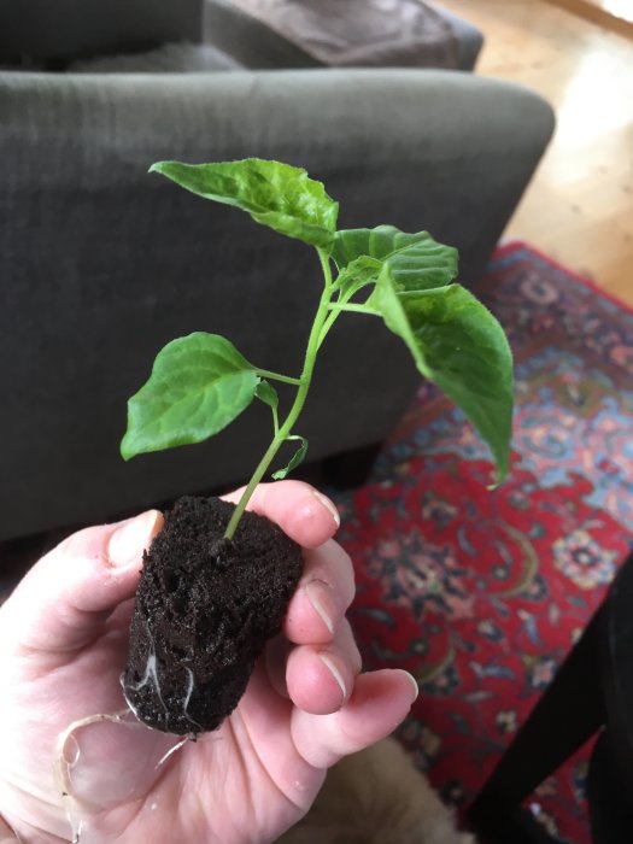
Query: Do you know how wide the dark potting soil is? Report lengths in mm. Answer in JSON.
Result: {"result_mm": 36}
Query: Say the depth of the dark potting soil. Report lengths in mm. Answer in JSON.
Result: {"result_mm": 291}
Query: length the dark potting soil please
Report lengths in mm. Answer in JSON.
Result: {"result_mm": 60}
Query: So how far is the dark potting soil at pixel column 205, row 615 from the green leaf at pixel column 456, row 355? Report lengths in mm. Answer in JSON.
Result: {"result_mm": 97}
Query: What's the end-to-end length of the green stem at pixel column 297, row 398? Report lengths in mm. Answer in JSON.
Result: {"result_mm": 69}
